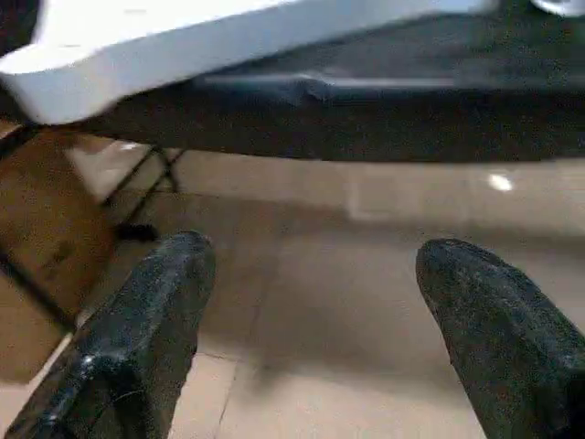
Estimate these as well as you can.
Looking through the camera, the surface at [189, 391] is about 0.703 m away.
